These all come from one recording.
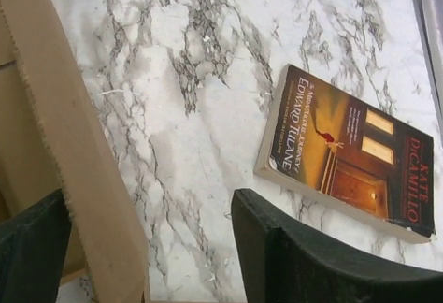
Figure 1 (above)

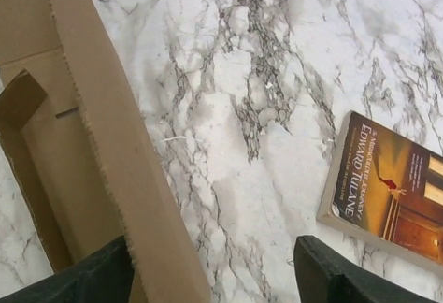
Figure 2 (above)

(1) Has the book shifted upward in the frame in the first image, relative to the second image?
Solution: yes
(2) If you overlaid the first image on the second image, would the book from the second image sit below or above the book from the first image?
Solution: below
